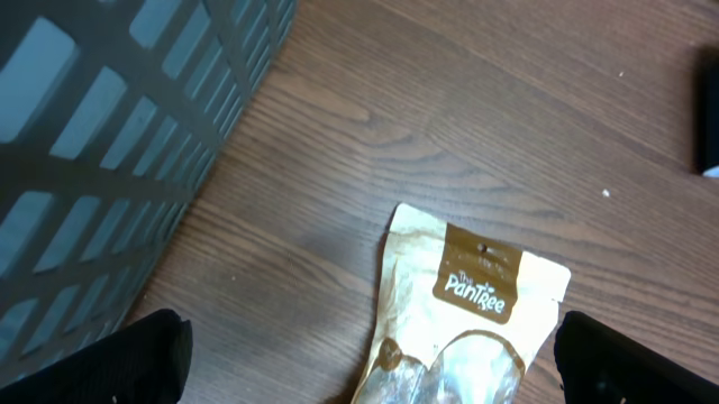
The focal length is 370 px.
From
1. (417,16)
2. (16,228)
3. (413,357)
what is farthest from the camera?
(417,16)

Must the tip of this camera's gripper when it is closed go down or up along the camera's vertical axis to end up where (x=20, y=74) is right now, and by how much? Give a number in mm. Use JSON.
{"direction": "up", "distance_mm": 61}

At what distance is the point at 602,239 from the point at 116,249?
35.9 centimetres

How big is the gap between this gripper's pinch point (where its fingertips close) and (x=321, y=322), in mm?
199

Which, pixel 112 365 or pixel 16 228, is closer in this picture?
pixel 112 365

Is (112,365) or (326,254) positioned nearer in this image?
(112,365)

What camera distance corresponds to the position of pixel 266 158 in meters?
0.29

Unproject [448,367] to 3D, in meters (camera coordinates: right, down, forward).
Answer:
(0.064, 0.122, 0.268)

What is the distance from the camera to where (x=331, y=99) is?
29.6 cm

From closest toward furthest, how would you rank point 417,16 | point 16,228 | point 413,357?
point 16,228, point 413,357, point 417,16

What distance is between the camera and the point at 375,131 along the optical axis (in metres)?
0.30

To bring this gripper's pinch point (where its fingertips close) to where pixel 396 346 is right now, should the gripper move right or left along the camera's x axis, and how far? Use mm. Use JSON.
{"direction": "right", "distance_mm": 26}

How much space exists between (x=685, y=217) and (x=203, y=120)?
0.41 metres

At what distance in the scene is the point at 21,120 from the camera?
8.4cm

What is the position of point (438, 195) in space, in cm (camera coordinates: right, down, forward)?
(6.3, -0.6, 30.1)

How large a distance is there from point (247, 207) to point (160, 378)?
20.5 centimetres

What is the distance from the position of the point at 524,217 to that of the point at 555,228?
3.0 centimetres

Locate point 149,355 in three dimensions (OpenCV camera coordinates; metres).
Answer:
(-0.047, 0.034, 0.081)

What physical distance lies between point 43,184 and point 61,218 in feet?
0.07

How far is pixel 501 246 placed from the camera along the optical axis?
0.30 meters

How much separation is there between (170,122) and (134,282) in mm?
132

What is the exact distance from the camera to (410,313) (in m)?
0.27

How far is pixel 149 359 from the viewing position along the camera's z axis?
0.08 meters

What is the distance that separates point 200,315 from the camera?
0.895 ft

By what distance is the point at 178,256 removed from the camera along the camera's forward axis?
0.27 m

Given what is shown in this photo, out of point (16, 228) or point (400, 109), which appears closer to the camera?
point (16, 228)

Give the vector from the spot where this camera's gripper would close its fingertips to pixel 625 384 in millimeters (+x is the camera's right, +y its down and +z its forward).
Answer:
(51, 1, -27)
